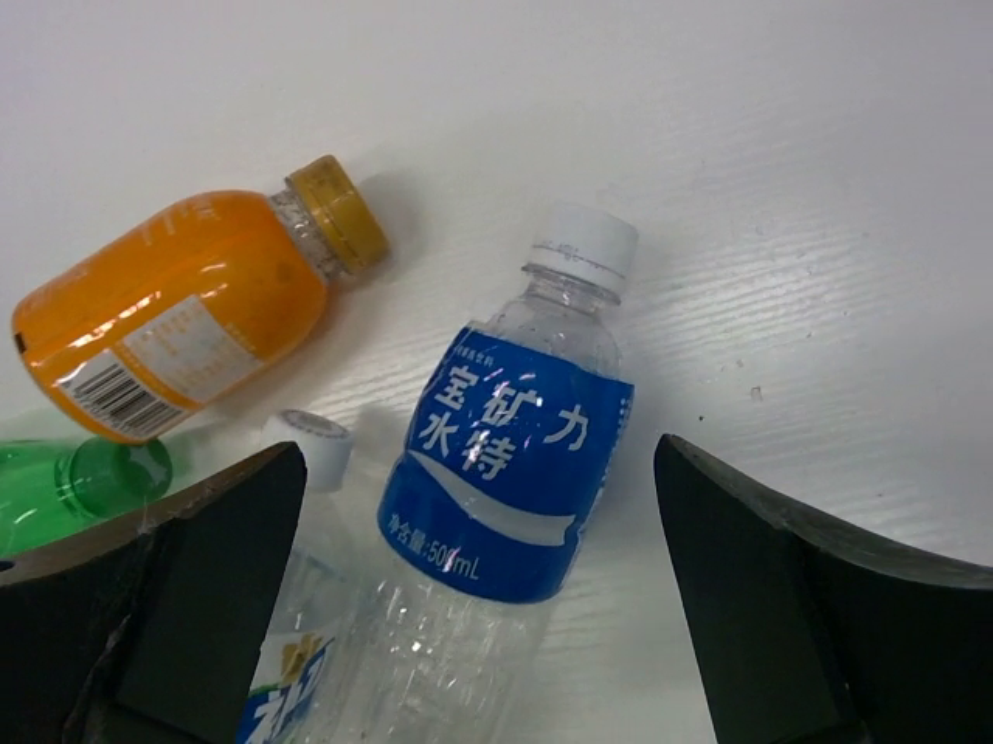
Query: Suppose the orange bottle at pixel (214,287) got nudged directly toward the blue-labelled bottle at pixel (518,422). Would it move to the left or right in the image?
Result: Right
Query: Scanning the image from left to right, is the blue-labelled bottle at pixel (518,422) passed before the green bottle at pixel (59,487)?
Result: No
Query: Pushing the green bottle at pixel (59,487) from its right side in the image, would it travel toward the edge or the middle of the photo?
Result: The edge
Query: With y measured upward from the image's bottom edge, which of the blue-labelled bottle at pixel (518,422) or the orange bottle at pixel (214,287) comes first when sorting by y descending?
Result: The orange bottle
